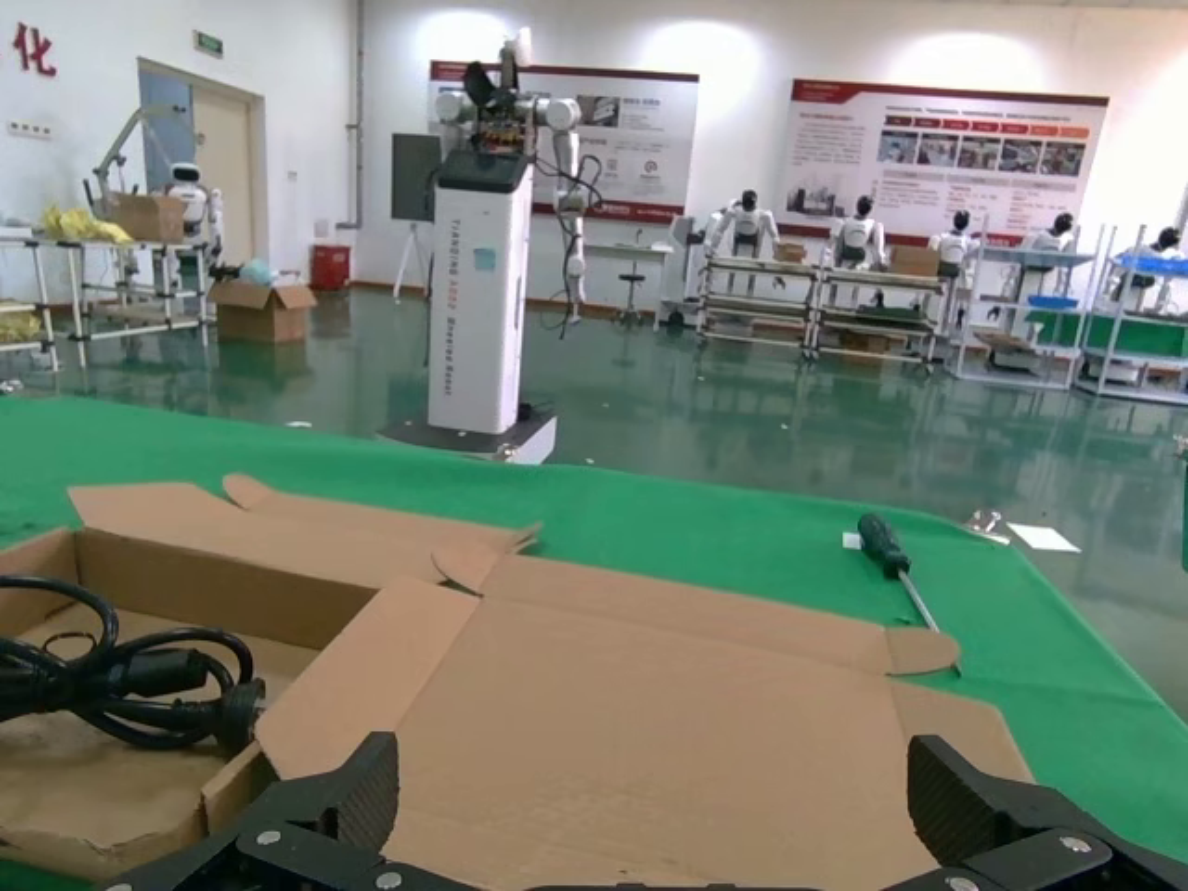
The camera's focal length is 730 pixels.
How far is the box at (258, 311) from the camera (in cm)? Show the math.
Real size ≈ 59.4 cm
Opposite edges: (220, 309), (307, 315)
Size in the image = √((307 - 220)² + (315 - 309)²) = 87 px
Distance = focal length · real size / size in the image = 730 · 59.4 / 87 = 498.4 cm
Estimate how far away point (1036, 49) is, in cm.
564.3
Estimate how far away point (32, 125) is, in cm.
450.6
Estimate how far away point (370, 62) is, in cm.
653.7
